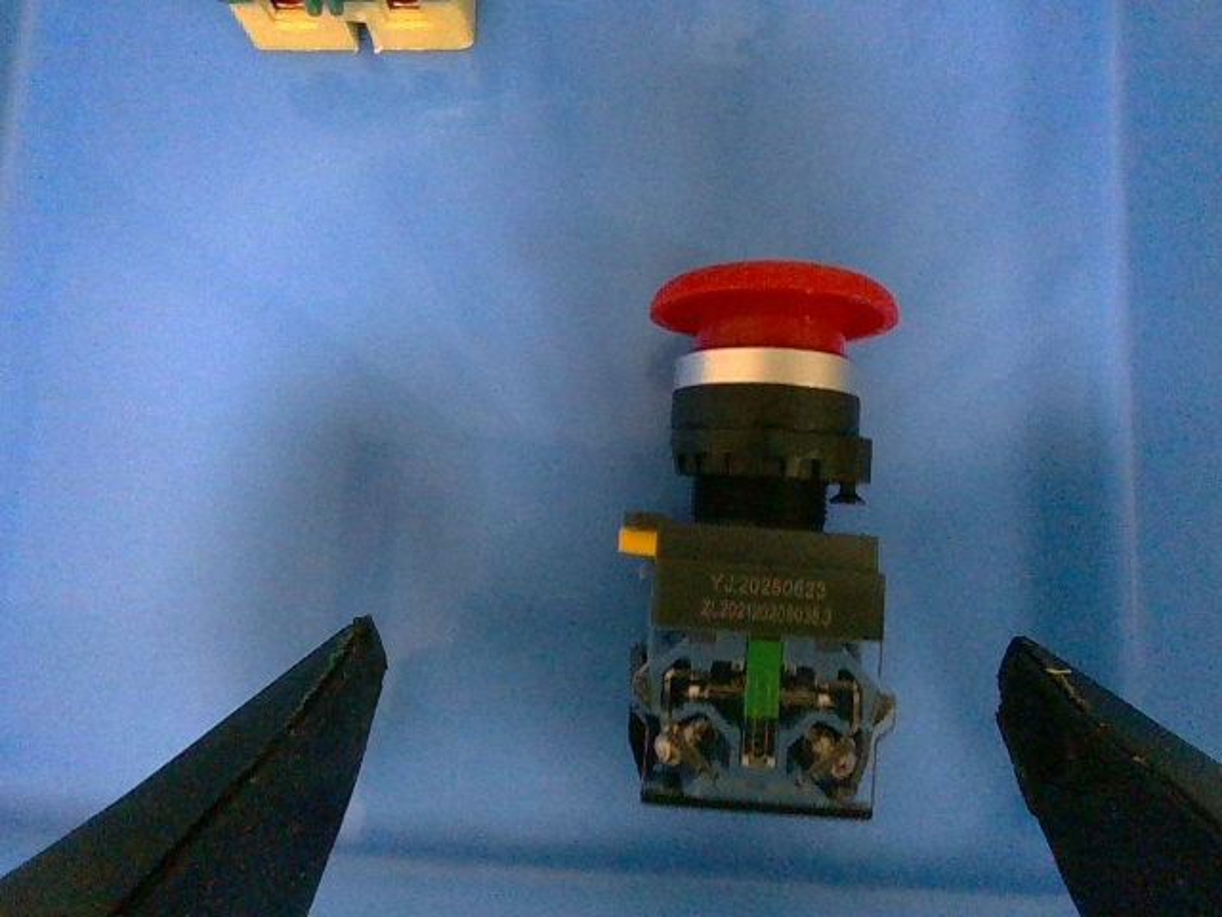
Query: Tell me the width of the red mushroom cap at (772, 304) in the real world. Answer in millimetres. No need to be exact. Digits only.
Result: 12
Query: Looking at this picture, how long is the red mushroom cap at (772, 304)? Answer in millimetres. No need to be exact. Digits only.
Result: 34
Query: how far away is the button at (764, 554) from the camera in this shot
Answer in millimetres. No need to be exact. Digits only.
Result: 102
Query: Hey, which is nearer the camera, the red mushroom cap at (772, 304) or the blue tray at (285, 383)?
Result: red mushroom cap
